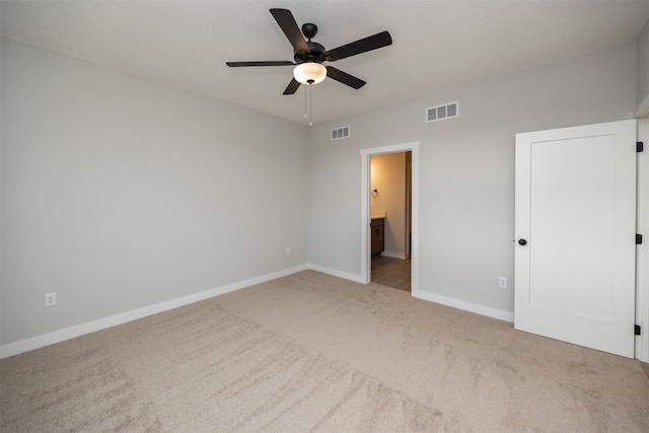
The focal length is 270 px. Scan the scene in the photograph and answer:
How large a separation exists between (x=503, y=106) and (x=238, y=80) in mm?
3051

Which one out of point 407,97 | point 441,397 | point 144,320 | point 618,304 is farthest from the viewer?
point 407,97

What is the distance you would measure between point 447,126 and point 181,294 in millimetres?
4068

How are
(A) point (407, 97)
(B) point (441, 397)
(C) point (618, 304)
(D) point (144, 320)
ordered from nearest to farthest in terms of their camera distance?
1. (B) point (441, 397)
2. (C) point (618, 304)
3. (D) point (144, 320)
4. (A) point (407, 97)

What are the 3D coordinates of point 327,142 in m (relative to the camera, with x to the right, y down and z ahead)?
(0.05, -1.33, 4.79)

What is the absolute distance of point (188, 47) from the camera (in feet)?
8.05

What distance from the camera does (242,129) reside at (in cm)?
405

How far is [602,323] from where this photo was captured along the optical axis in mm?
2414

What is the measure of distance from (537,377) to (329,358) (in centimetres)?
162

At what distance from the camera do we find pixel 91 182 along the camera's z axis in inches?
108

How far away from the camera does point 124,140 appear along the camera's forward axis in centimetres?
295

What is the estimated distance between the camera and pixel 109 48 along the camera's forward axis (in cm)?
247

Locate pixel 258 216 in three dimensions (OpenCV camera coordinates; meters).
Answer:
(-1.08, 0.00, 4.33)

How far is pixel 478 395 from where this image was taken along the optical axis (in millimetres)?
1857

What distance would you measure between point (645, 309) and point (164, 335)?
4391 millimetres

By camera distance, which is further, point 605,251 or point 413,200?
point 413,200

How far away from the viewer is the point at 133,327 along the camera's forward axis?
113 inches

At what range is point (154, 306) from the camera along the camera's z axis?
126 inches

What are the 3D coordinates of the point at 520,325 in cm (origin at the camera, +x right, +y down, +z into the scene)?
(205, 113, 278)

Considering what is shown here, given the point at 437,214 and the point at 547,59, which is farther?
the point at 437,214

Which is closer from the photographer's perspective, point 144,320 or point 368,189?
point 144,320

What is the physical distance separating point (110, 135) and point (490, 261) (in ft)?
14.7

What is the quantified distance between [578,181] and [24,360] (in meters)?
5.19
